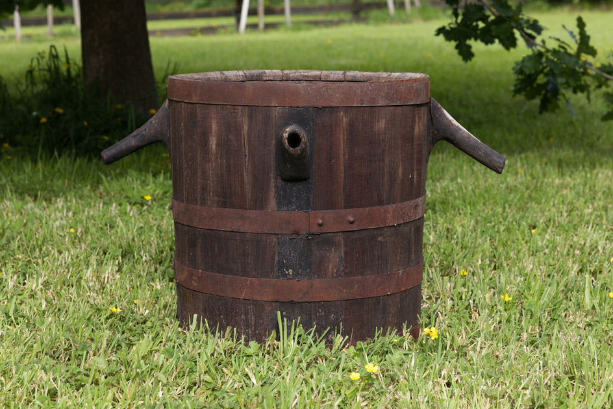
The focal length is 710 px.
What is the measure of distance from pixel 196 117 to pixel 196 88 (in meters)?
0.10

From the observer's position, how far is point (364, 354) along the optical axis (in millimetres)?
2545

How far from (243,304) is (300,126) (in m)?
0.68

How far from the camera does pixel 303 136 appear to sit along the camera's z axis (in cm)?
239

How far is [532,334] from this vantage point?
9.22 feet

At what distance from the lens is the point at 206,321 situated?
2702 millimetres

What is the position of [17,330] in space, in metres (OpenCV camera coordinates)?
(-1.07, 0.47, 2.63)

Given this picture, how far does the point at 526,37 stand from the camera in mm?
5234

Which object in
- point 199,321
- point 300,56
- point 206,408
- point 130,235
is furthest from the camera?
point 300,56

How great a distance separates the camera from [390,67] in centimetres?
993

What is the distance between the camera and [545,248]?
3639 mm

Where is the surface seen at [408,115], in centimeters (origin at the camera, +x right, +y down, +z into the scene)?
(37, -32, 258)

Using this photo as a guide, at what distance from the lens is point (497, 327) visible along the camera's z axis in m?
2.83

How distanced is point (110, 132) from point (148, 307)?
2.97 m

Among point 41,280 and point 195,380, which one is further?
point 41,280

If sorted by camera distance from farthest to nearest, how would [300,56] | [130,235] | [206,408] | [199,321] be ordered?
[300,56]
[130,235]
[199,321]
[206,408]

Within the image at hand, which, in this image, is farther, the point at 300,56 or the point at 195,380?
the point at 300,56

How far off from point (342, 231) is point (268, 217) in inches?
10.5

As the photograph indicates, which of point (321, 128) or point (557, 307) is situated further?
point (557, 307)

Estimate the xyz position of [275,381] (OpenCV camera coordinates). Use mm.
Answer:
(-105, 592, 2382)

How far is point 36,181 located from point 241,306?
263 centimetres

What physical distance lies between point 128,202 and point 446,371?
261 centimetres

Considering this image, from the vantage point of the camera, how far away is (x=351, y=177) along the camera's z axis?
98.7 inches
